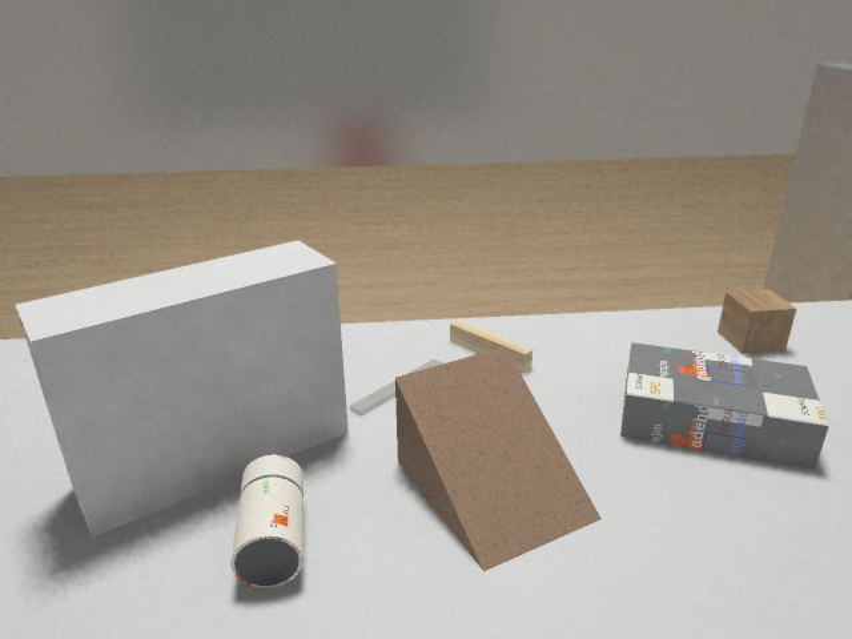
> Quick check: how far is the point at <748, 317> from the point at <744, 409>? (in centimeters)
14
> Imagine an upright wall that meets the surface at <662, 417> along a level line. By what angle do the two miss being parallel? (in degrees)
0
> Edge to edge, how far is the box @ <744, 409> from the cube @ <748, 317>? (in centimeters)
7
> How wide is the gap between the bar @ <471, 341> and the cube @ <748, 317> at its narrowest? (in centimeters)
17
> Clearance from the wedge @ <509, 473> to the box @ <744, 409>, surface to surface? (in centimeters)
6
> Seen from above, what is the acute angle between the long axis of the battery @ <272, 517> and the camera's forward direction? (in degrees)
9
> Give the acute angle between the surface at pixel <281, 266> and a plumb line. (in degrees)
90
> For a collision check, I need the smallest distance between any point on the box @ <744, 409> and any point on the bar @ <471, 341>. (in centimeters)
7
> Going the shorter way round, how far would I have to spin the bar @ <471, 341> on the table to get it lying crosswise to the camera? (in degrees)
43
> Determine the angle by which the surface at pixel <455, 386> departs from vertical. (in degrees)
58
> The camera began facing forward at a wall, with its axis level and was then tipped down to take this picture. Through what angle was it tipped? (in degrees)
27
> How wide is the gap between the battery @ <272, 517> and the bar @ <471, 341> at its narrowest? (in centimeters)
20
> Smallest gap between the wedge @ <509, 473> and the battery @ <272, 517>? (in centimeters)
6
